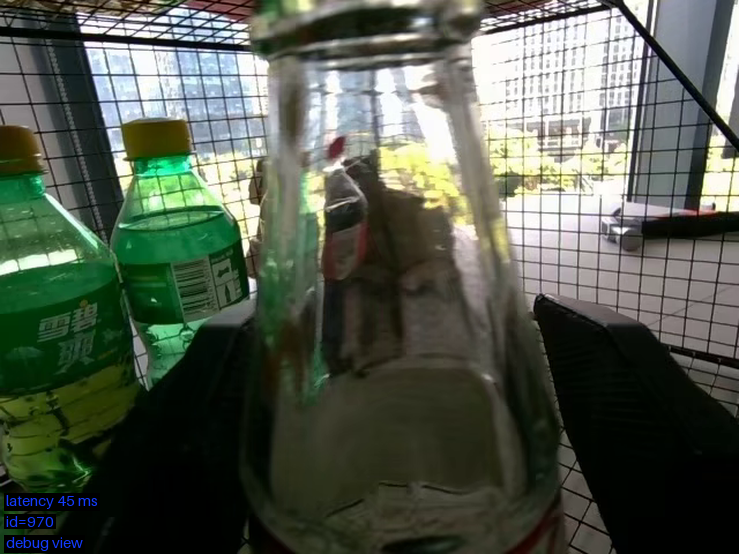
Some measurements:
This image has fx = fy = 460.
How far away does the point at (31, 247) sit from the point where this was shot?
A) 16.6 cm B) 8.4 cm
A
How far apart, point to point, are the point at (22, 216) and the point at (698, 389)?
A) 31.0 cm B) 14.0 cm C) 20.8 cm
C
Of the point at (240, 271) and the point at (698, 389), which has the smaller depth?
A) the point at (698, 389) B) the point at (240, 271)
A
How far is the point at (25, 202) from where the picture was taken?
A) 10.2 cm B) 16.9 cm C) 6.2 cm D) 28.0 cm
B
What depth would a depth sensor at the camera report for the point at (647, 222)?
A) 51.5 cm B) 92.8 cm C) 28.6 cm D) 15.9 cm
A
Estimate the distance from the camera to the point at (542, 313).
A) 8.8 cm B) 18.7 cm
A
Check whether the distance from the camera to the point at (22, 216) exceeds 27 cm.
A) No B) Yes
A
